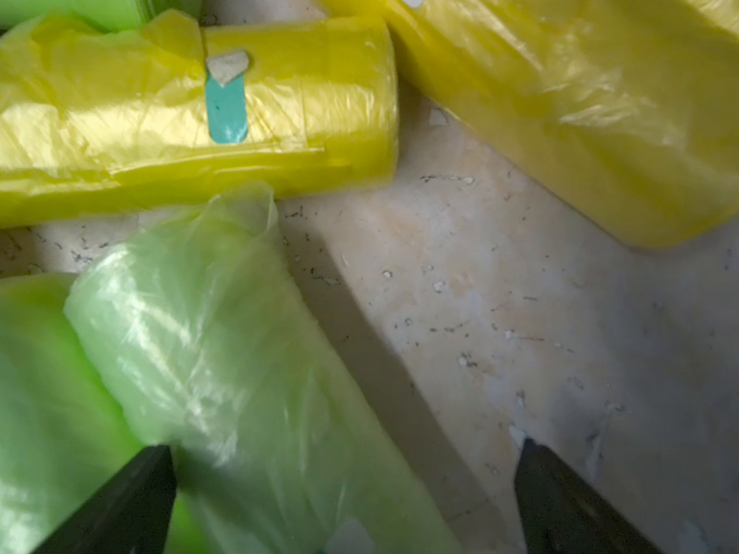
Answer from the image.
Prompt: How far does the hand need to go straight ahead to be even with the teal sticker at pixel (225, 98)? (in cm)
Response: 4.3 centimetres

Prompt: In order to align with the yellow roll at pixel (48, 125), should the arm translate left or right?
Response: Left

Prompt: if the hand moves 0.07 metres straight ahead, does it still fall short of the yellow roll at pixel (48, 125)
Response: No

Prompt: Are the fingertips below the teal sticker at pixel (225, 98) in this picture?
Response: Yes

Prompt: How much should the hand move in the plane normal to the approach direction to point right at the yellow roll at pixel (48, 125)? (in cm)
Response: Left 7.3 centimetres, then up 6.6 centimetres

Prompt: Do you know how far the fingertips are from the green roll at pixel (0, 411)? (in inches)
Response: 3.1 inches

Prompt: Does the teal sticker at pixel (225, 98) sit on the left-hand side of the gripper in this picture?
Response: Yes

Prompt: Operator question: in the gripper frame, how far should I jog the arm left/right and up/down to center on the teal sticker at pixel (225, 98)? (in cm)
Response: Left 2.9 centimetres, then up 7.2 centimetres

